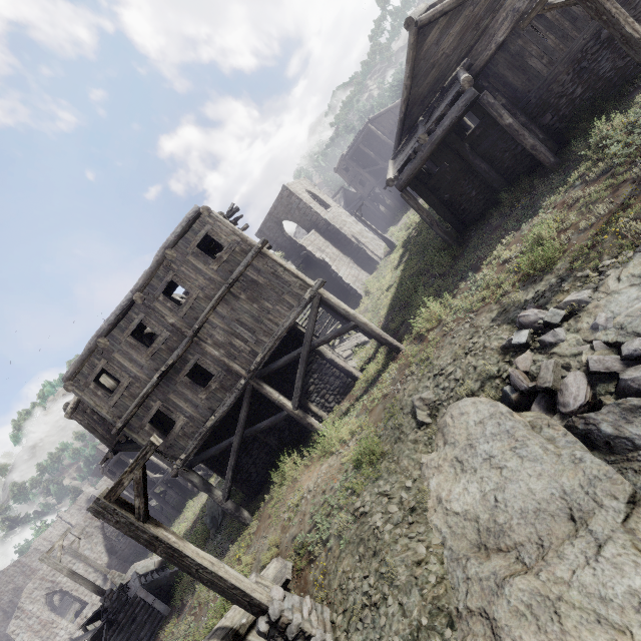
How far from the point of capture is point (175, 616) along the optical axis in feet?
44.1

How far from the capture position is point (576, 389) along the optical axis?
19.3 ft

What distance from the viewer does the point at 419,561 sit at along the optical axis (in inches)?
220

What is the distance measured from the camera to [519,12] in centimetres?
1171

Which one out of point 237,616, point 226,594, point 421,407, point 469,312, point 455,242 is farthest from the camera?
point 455,242

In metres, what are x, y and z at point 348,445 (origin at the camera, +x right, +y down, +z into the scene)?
(1.00, 4.55, 11.69)

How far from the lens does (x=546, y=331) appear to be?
7309 millimetres

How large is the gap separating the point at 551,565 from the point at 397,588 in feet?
8.23

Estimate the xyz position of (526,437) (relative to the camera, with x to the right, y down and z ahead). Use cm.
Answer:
(363, 206, 565)

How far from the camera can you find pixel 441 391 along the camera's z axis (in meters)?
9.23

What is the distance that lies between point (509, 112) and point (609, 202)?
25.6ft

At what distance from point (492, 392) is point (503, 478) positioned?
253 cm

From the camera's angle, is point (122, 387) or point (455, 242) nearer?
point (122, 387)

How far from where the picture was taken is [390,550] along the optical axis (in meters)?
6.05

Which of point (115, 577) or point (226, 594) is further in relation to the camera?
point (115, 577)

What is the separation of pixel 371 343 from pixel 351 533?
1096cm

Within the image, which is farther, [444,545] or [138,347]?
[138,347]

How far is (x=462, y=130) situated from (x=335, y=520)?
16273 mm

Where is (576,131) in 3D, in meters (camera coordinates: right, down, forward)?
(9.91, -7.31, 12.41)

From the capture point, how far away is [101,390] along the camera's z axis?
12.8 meters

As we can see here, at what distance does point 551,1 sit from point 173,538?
46.8 feet

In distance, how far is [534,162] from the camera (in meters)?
14.2

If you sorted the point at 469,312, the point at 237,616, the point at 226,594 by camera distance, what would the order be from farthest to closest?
the point at 469,312 → the point at 237,616 → the point at 226,594
